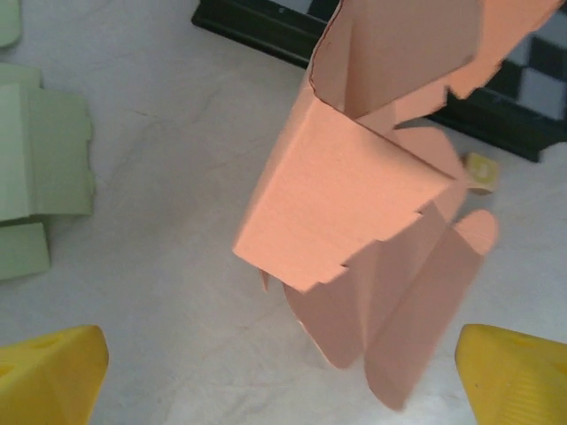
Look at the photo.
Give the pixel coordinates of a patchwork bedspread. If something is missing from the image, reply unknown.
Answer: unknown
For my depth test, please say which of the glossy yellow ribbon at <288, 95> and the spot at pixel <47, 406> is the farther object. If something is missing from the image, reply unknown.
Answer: unknown
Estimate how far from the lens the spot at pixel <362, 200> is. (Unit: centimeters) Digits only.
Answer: 10
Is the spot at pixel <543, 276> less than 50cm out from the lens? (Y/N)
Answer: Y
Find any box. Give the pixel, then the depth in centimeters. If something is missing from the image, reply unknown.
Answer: <345, 204>, 10cm
